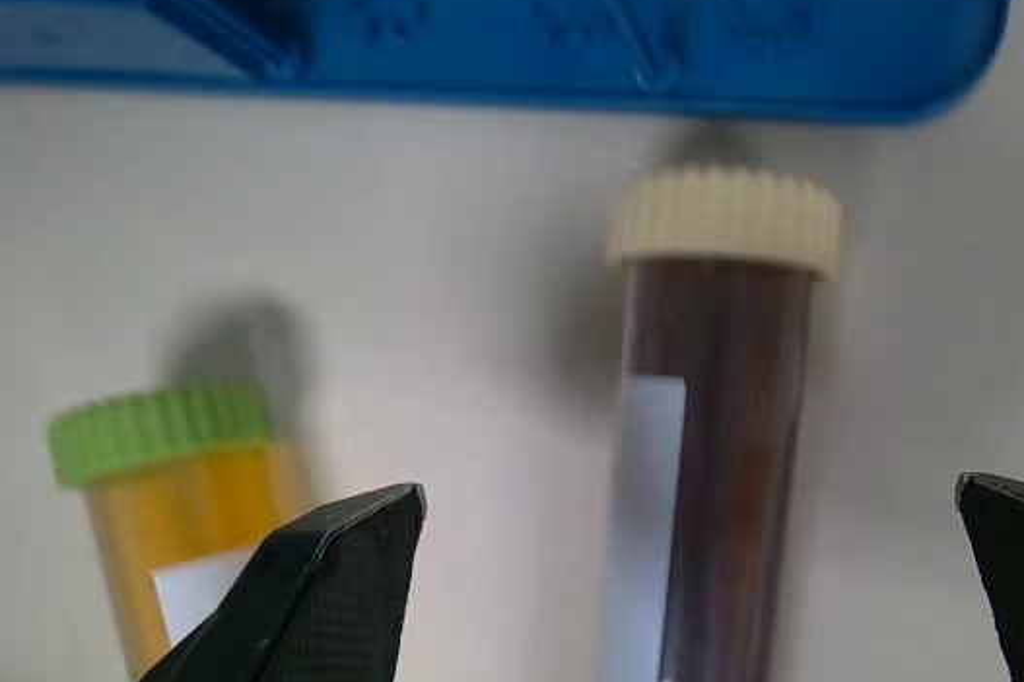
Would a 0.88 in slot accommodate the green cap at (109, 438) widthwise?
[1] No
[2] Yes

2

